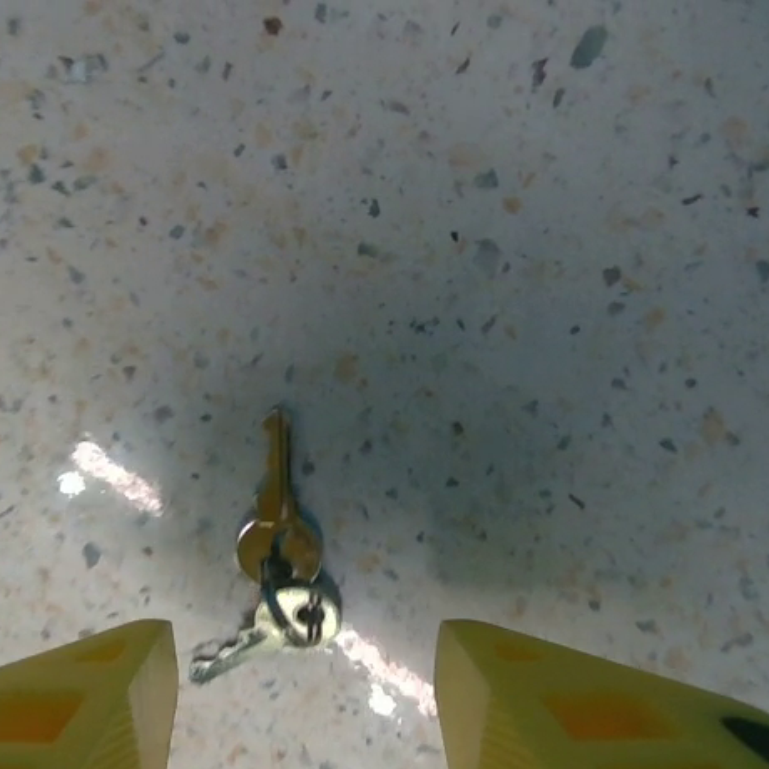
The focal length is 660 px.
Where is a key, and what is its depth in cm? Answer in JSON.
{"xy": [280, 527], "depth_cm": 10.4}
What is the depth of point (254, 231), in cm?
9.4
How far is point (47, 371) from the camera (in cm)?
10.4
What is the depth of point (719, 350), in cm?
9.1
